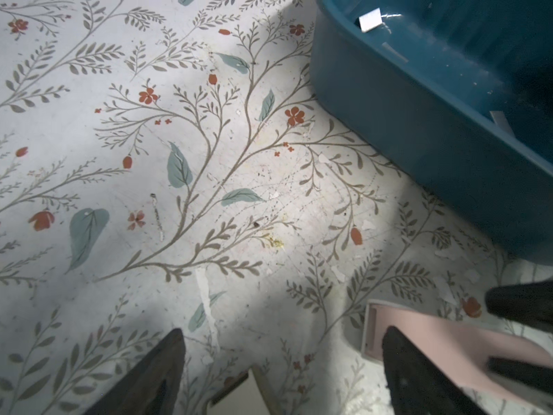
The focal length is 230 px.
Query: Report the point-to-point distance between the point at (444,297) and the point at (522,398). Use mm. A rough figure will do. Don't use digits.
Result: sixty-three millimetres
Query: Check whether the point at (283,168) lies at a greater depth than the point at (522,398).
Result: yes
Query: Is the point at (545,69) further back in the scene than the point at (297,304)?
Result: yes
